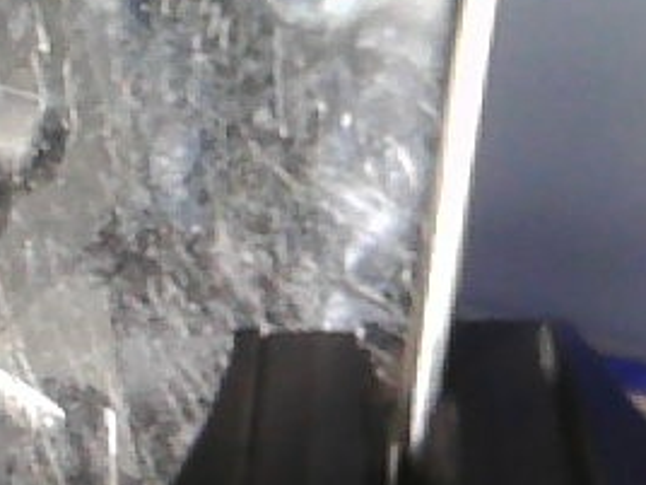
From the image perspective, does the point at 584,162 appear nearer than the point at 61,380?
No

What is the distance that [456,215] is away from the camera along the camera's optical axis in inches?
4.92

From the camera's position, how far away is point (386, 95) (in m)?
0.15

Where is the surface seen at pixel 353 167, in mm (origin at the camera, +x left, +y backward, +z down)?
(-4, -149, -9)

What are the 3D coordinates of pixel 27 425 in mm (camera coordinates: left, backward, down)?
(40, -168, 24)

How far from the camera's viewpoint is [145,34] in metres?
0.16

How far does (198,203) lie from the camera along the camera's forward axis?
6.18 inches

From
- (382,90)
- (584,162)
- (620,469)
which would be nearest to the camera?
(620,469)

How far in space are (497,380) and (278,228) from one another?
2.19 inches

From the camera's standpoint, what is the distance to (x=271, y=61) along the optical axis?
15.3 cm

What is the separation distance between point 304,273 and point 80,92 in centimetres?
4.4

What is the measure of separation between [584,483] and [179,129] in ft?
0.29

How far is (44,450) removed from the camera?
0.548 feet

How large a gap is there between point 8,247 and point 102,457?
0.105ft

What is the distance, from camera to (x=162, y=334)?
0.16 metres

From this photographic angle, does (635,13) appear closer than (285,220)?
No

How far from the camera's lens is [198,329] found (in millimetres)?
157

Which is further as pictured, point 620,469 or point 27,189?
point 27,189

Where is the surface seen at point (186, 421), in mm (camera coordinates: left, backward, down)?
(18, -160, 23)

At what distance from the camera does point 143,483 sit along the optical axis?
0.535ft

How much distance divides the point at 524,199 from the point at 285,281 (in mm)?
198

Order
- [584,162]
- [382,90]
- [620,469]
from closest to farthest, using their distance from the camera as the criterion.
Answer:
[620,469]
[382,90]
[584,162]

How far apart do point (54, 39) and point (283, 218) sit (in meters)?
0.05
